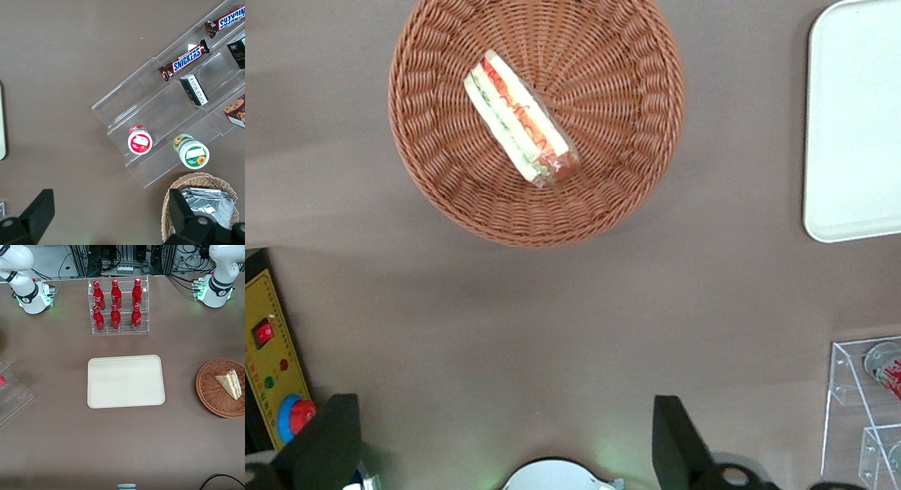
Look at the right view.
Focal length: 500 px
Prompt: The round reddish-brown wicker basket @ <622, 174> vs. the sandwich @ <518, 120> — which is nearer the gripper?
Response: the sandwich

